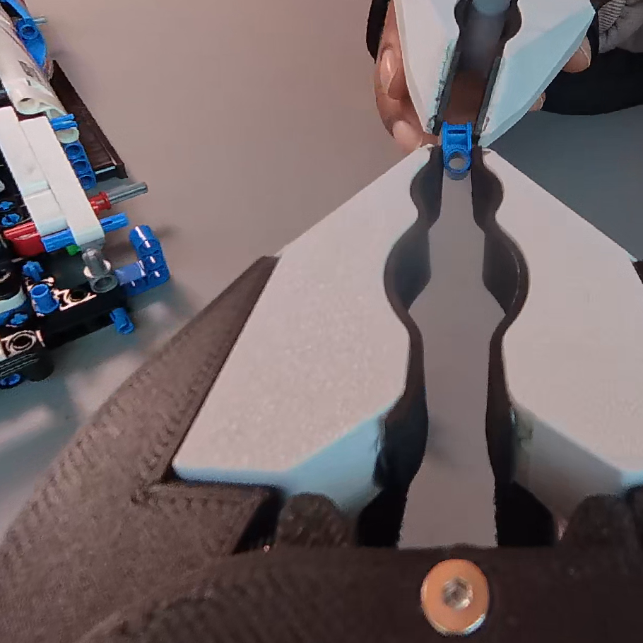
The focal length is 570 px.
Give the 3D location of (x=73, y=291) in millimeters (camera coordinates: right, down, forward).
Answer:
(-77, -12, 210)

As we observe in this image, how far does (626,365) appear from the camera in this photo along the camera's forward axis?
72 mm

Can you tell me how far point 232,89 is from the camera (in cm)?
30.7

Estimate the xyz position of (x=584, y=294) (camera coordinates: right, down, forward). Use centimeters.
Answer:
(4.0, -0.4, 8.2)

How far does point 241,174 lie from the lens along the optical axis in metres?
0.27

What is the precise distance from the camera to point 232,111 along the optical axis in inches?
11.64

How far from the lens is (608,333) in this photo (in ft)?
0.25

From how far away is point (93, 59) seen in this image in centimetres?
32.2

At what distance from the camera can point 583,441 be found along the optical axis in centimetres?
6.6

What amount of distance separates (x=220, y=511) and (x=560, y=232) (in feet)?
0.22

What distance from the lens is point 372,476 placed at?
0.249ft

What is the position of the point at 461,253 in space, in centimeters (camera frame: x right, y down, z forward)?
(5.9, -2.8, 23.5)

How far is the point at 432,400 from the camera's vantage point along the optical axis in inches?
7.76
